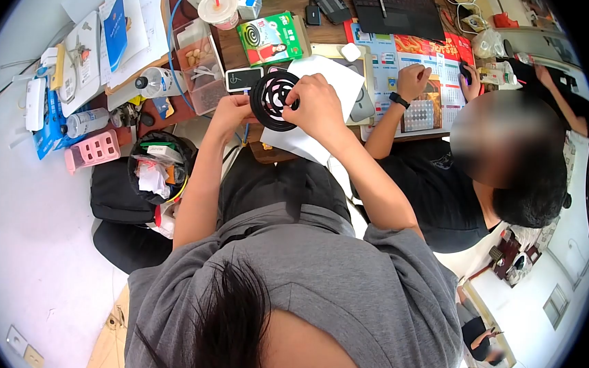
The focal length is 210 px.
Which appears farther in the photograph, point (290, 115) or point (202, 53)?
point (202, 53)

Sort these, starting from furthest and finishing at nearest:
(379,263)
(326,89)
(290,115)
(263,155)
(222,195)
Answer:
(263,155) → (222,195) → (290,115) → (326,89) → (379,263)

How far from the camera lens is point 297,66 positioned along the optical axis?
0.489 m

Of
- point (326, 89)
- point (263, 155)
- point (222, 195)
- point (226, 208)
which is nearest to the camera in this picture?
point (326, 89)

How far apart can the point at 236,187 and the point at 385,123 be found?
0.451m

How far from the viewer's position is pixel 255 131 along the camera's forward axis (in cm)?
57.9

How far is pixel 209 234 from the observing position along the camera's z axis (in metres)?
0.355

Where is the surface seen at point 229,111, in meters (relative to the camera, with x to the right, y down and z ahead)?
(-0.113, -0.130, 0.346)

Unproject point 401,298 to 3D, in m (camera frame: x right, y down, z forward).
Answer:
(0.124, 0.127, 0.189)

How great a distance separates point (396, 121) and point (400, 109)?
39mm

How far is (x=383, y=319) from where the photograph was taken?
0.550ft

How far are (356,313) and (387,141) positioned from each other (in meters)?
0.515

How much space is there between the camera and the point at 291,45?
46.1 centimetres

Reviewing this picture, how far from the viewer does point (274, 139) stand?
60.0cm

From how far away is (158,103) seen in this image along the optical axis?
54.9cm

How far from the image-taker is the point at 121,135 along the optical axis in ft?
1.885

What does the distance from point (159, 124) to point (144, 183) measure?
8.77 inches

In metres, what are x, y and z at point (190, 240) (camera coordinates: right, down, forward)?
(-0.181, 0.098, 0.327)

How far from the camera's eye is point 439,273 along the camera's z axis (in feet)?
0.746

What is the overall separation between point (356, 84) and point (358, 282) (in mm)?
520

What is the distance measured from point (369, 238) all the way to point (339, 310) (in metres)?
0.190

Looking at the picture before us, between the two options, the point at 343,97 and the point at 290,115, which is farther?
the point at 343,97

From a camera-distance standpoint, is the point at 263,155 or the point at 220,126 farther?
the point at 263,155
